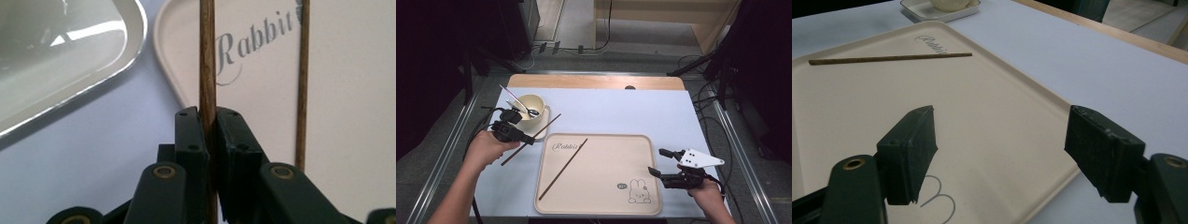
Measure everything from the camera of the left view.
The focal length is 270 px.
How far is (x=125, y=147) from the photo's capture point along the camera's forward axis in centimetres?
16.6

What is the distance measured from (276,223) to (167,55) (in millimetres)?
133

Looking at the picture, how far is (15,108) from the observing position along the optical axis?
0.465 ft

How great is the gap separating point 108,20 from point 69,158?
86mm

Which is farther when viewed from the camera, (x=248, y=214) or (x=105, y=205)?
(x=105, y=205)

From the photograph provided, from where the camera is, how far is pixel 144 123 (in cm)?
17.1

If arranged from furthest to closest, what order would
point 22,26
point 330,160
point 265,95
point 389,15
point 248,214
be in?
point 389,15 → point 330,160 → point 265,95 → point 22,26 → point 248,214

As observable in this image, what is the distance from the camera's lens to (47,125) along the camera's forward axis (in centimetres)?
14.9

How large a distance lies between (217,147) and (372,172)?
0.219 metres

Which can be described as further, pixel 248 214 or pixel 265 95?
pixel 265 95

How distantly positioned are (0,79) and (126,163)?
84 millimetres

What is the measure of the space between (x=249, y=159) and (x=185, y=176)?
0.021 meters

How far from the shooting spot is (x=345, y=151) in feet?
0.775

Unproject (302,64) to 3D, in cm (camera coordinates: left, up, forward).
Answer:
(-8.1, 3.7, 21.9)

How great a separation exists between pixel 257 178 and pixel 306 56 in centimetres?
17.2

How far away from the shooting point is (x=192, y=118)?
0.323ft

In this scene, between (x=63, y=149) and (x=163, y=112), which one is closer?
(x=63, y=149)

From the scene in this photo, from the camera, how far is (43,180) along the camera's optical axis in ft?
0.479

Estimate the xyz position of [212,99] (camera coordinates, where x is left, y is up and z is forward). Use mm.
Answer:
(-5, 4, 102)

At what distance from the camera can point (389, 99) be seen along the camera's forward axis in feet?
0.855

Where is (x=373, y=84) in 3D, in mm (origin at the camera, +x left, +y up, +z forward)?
(-156, 24, 253)

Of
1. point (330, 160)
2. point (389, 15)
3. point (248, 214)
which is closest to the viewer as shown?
point (248, 214)

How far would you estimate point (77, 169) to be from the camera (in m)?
0.154
